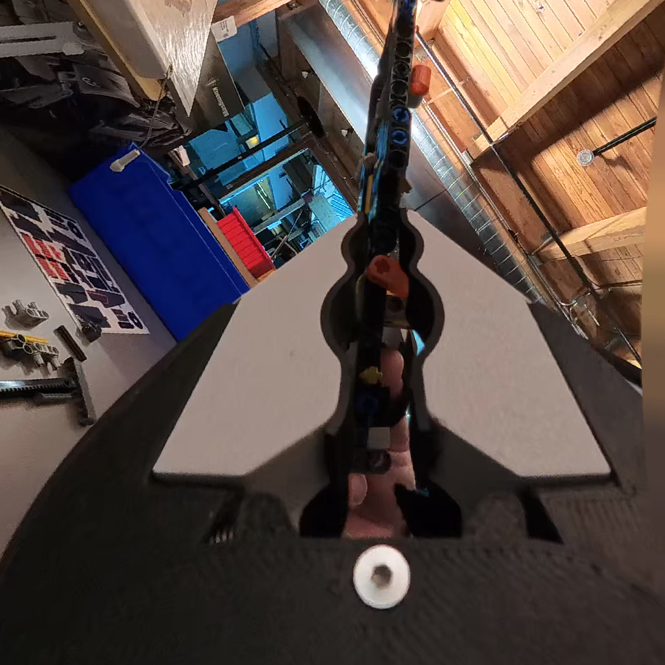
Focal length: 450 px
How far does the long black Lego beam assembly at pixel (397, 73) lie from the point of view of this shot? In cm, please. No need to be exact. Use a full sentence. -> Relative to the camera, the long black Lego beam assembly at pixel (397, 73) sits at a depth of 12 cm.
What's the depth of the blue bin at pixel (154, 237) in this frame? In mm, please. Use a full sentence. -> Relative to the camera, the blue bin at pixel (154, 237) sits at a depth of 604 mm.
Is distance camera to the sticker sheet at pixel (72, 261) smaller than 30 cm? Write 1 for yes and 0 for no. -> 0
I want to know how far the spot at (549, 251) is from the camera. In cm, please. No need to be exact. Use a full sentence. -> The distance from the camera to the spot at (549, 251) is 406 cm.
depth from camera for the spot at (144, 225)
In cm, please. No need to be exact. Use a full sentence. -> The spot at (144, 225) lies at roughly 60 cm from the camera.
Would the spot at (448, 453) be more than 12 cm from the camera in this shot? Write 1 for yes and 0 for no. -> 0
